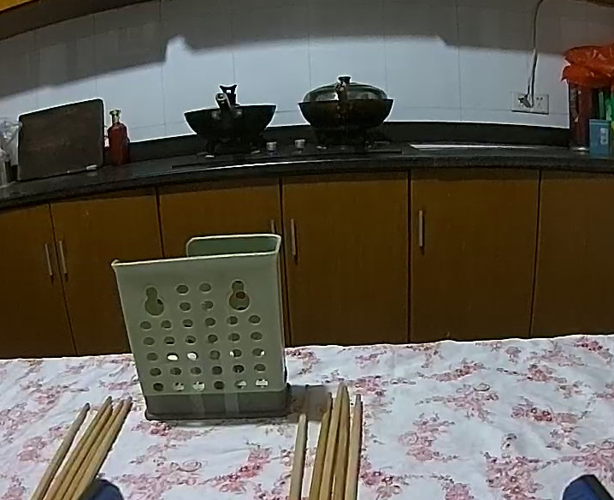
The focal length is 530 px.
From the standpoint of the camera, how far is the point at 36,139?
2.052m

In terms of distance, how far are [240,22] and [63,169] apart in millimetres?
944

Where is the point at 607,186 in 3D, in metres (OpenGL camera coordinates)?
(0.975, 0.244, -1.524)

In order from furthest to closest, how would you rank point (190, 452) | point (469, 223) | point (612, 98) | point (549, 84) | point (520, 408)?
1. point (549, 84)
2. point (612, 98)
3. point (469, 223)
4. point (520, 408)
5. point (190, 452)

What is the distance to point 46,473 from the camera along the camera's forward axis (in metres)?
0.352

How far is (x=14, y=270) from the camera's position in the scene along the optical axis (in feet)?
5.387

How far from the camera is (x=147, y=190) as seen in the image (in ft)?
5.169

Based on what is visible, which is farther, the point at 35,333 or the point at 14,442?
the point at 35,333

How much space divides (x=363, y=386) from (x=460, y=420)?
0.337 feet

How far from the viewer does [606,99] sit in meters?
1.841

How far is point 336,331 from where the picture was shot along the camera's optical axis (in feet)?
5.474

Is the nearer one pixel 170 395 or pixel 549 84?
pixel 170 395

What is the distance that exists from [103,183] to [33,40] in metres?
1.065

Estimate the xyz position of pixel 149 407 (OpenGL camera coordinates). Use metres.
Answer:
(-0.143, -0.135, -0.439)

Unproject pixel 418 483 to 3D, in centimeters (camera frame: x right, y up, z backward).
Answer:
(7.6, -15.9, -33.0)

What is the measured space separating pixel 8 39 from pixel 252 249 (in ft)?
7.527

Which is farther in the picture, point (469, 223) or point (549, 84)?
point (549, 84)

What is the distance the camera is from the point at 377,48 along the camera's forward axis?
6.603 ft

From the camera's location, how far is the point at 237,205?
1581 millimetres

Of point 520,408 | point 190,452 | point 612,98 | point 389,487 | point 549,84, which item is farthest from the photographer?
point 549,84

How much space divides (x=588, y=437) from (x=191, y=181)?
1388mm

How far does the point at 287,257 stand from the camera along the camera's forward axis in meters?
1.619

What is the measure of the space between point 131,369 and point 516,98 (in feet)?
6.499
